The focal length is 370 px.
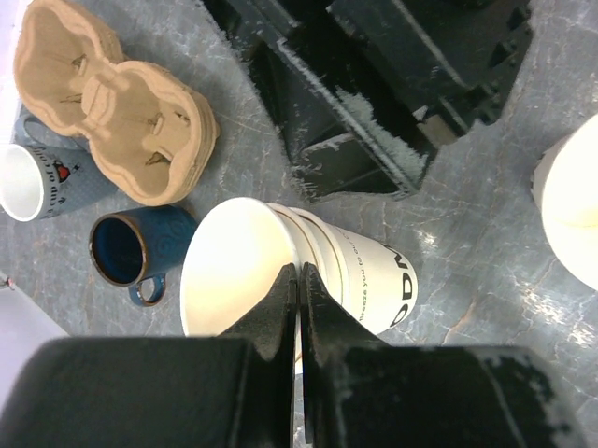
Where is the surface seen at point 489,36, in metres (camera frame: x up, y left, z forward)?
(0.045, -0.044, 0.086)

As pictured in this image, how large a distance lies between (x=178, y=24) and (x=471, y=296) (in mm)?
346

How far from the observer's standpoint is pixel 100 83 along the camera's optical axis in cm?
30.0

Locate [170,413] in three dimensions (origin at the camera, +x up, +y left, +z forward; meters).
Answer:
(-0.016, 0.011, 0.030)

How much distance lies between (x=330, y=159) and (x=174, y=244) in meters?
0.233

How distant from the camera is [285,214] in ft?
0.546

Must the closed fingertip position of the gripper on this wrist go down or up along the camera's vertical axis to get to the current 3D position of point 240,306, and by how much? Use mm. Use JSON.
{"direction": "down", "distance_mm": 27}

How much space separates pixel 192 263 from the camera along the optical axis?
0.198m

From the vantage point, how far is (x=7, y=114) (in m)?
0.449

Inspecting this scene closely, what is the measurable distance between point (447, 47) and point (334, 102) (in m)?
0.027

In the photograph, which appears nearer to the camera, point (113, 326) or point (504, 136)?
point (504, 136)

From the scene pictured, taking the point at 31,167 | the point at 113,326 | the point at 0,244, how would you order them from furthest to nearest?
1. the point at 0,244
2. the point at 113,326
3. the point at 31,167

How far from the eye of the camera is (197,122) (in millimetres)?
275

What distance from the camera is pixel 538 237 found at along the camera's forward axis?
257mm

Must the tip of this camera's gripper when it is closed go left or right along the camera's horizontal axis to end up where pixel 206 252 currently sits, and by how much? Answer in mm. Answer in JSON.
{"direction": "left", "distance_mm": 52}

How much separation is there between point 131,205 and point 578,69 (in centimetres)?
40.7

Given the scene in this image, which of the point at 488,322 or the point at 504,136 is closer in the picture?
the point at 504,136

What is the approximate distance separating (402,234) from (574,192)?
0.457 ft

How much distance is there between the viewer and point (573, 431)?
30 mm

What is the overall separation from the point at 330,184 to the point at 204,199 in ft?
0.791

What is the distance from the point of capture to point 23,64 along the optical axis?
33.4cm

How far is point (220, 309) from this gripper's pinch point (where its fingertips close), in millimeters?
73

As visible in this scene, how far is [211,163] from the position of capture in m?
0.348

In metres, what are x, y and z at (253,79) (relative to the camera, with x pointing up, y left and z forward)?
(0.044, 0.015, 0.110)

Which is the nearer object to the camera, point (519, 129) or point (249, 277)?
point (249, 277)

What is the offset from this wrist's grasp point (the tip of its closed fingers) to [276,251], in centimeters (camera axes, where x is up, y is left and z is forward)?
(0.4, 1.4, 5.5)

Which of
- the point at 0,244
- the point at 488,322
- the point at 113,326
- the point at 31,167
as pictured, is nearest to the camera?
the point at 488,322
